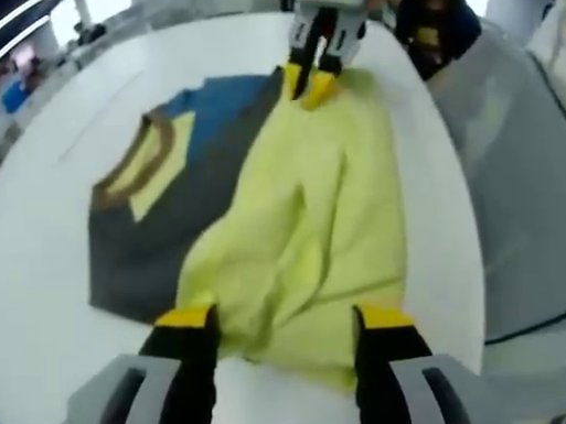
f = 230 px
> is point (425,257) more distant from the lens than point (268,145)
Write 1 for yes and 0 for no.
0
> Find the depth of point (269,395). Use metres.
0.113
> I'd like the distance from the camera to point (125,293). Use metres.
0.141
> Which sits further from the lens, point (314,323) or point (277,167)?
point (277,167)
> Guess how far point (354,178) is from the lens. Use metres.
0.183
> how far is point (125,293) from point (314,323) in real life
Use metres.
0.139
